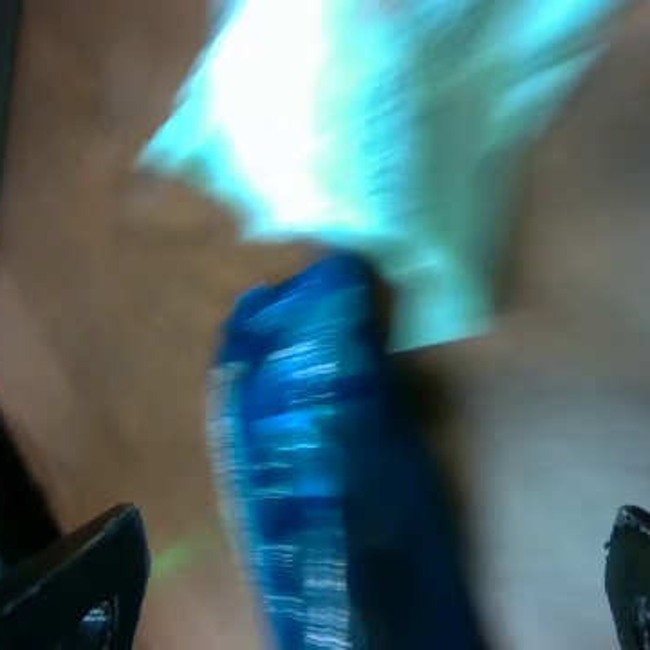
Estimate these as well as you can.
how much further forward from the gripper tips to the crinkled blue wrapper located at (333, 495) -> Roughly 18 millimetres
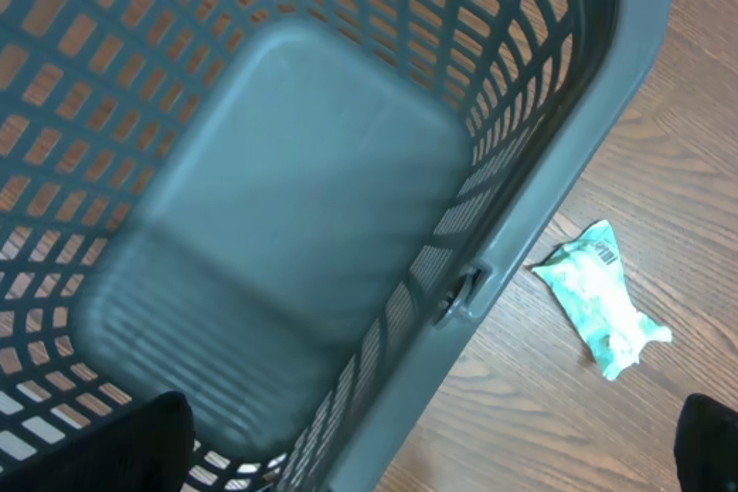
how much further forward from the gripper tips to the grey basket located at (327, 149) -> Roughly 347 millimetres
